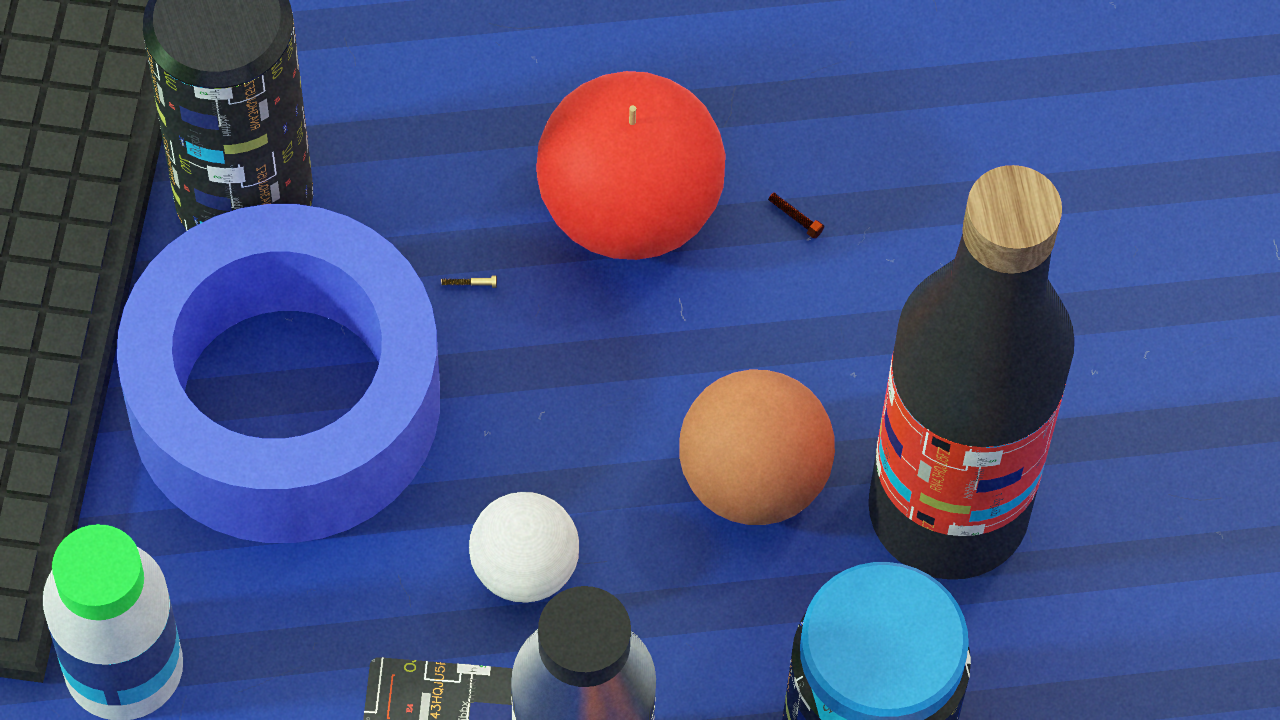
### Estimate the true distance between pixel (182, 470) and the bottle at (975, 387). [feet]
1 foot

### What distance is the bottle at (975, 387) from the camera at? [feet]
4 feet

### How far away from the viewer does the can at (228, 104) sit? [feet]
5 feet

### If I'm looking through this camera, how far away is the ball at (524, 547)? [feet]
5 feet

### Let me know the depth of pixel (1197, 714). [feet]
5 feet

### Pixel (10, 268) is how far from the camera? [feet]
5 feet

